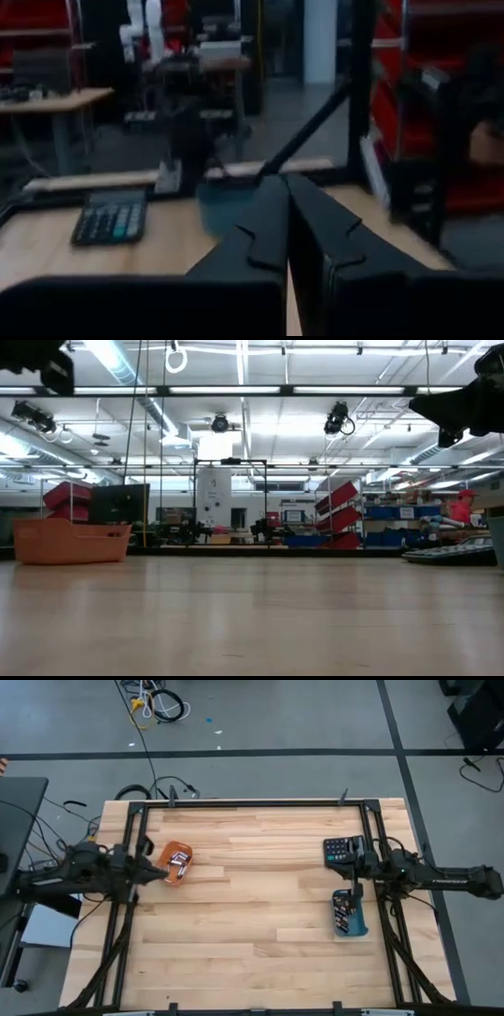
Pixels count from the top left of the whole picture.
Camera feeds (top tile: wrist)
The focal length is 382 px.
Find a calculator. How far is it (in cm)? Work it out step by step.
Pixel: (113, 218)
Endpoints: (78, 220), (145, 216)
Apparent size = √((145 − 78)² + (220 − 216)²) = 67 px
Physical size ≈ 11.8 cm
Depth = focal length × physical size ÷ apparent size = 382 × 11.8 ÷ 67 = 67.3 cm
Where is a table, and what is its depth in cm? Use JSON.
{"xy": [168, 247], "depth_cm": 61.7}
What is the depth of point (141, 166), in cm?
314.5
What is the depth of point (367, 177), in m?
0.82
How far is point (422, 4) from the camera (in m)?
1.47
